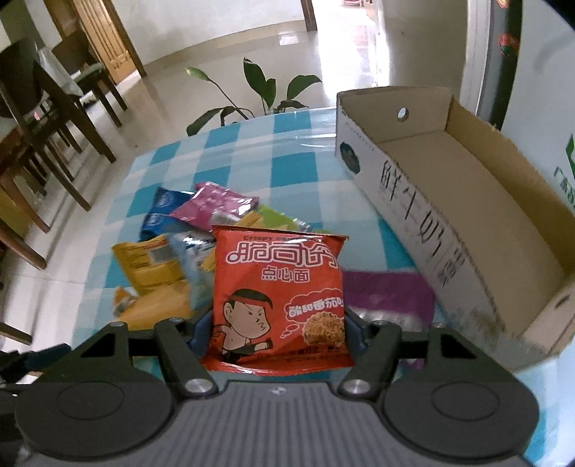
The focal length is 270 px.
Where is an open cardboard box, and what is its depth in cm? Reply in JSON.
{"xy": [467, 202], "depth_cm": 24.3}
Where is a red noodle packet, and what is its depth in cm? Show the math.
Pixel: (279, 280)
Endpoints: (213, 297), (344, 308)
Span in pixels = √((344 − 213)² + (308 − 297)²) = 131 px
Real span ≈ 6.5 cm
Distance from the camera = focal length × real span ÷ span in pixels = 270 × 6.5 ÷ 131 = 13.4 cm
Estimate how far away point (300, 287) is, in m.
0.133
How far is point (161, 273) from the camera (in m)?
0.237
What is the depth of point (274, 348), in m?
0.118
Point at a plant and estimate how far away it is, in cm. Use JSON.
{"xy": [265, 93], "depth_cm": 64.5}
